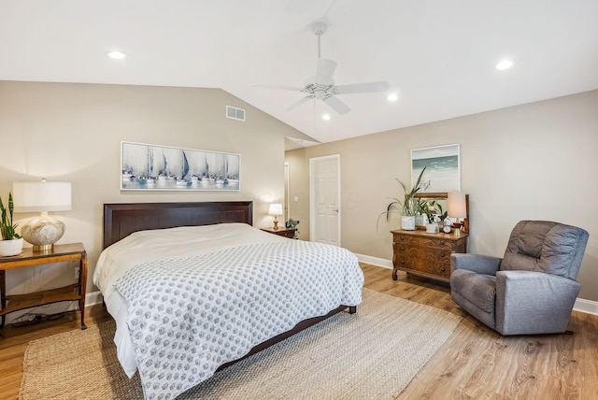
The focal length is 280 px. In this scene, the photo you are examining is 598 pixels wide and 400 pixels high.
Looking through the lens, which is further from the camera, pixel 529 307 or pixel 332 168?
pixel 332 168

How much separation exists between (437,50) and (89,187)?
409 centimetres

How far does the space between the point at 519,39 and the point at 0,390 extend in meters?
4.80

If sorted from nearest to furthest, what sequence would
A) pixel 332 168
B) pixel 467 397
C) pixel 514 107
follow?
pixel 467 397 < pixel 514 107 < pixel 332 168

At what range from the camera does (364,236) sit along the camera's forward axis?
5230mm

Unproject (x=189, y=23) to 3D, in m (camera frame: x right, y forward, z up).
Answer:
(-0.92, 2.30, 1.47)

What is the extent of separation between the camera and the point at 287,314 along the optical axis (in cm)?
229

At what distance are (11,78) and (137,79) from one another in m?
1.12

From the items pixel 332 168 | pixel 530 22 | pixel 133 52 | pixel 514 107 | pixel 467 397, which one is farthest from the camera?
pixel 332 168

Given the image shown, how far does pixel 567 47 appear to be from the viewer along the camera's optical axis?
2463 millimetres

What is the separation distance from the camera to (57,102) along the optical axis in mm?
3051

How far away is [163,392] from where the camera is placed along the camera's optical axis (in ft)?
5.35

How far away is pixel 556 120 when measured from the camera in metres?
3.25

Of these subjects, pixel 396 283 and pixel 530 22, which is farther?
pixel 396 283

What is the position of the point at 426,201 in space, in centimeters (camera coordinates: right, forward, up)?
(200, 432, -2)

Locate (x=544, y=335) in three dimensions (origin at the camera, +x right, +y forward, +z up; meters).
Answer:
(2.26, 2.54, -1.25)

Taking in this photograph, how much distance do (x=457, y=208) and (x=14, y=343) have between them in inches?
193

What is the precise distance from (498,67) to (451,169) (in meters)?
1.55

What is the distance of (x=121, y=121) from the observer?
3.44m

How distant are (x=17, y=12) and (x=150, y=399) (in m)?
2.64

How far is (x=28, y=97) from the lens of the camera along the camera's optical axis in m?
2.91

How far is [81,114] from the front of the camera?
10.4 feet

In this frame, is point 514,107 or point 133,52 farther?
point 514,107
